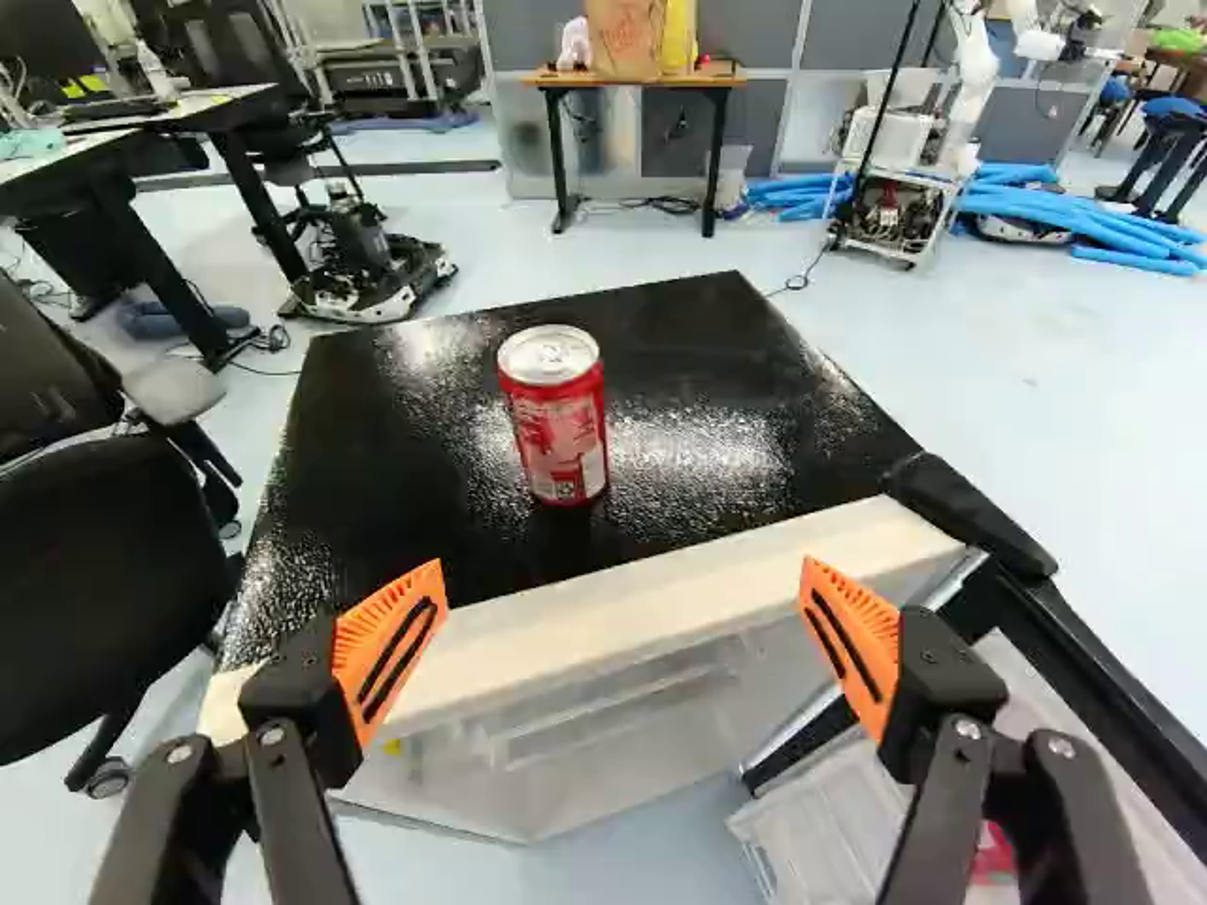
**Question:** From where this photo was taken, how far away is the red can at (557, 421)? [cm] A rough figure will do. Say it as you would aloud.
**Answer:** twenty-four centimetres

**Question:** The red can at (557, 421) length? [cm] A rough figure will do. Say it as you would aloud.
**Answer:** eleven centimetres

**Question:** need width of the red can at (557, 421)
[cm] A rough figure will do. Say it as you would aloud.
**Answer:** five centimetres

